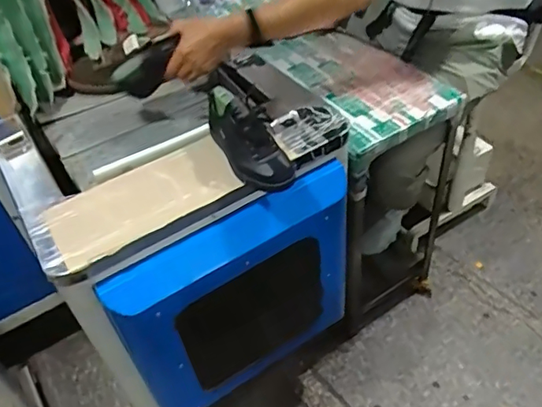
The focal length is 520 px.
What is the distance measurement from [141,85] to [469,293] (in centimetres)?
110.3

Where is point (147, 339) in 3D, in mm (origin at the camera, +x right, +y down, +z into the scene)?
(-214, 236, 907)

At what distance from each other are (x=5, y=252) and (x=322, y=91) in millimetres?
816

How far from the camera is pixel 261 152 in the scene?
2.792 feet

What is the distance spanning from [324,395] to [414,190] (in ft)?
1.92

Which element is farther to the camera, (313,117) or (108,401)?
(108,401)

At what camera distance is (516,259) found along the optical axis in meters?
1.59

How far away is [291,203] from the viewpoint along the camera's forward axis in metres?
0.94

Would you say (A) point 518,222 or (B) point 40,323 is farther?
(A) point 518,222

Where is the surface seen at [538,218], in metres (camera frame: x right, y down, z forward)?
(0.858, 0.047, 1.676)

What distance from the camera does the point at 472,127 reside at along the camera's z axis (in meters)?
1.44

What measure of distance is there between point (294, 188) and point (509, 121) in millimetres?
1453

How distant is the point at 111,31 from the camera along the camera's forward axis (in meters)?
1.19

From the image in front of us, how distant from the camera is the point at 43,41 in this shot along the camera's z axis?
112.3cm

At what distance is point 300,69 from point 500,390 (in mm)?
968

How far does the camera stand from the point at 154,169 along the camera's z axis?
34.56 inches

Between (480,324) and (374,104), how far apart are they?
0.77 m

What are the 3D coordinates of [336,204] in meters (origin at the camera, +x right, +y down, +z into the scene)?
(0.122, 0.002, 0.966)

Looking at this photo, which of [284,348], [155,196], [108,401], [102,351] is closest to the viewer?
[155,196]

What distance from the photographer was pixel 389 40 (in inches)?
53.54

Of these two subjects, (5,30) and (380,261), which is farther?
(380,261)

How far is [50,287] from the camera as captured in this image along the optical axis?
1.35 m

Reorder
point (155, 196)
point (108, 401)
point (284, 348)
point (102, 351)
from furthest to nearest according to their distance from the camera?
point (102, 351), point (108, 401), point (284, 348), point (155, 196)
